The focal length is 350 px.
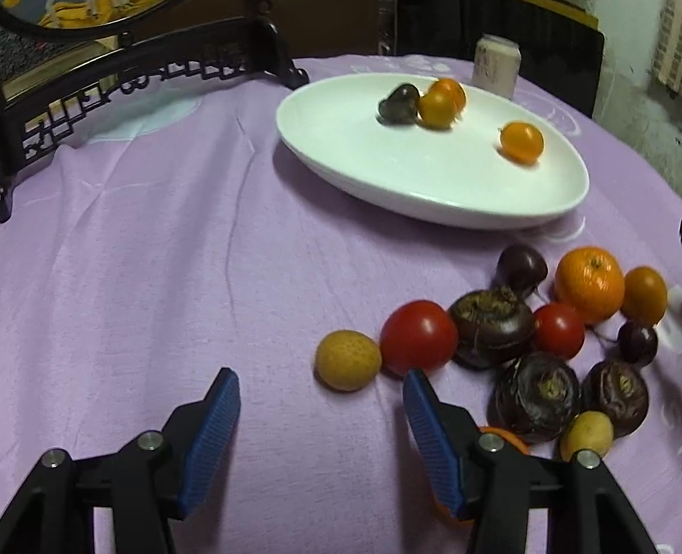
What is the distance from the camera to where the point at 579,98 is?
1071mm

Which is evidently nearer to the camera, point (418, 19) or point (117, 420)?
point (117, 420)

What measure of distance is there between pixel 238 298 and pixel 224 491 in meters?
0.092

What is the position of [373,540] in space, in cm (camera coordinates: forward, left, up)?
(9.7, -1.3, -9.2)

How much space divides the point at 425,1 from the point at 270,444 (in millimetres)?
2971

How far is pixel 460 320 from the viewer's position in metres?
0.142

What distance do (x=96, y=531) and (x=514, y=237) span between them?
27.3cm

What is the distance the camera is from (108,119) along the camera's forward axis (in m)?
0.356

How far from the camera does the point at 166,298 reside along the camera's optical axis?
163mm

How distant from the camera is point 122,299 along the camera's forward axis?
6.33 inches

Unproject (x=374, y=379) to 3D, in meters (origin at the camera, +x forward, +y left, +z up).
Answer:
(0.142, -0.014, -0.043)

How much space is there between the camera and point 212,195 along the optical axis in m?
0.224

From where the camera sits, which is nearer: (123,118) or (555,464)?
(555,464)

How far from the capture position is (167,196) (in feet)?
0.744

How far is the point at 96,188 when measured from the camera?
23.4 centimetres

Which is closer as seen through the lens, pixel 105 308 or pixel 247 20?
pixel 105 308

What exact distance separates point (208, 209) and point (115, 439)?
5.97 inches
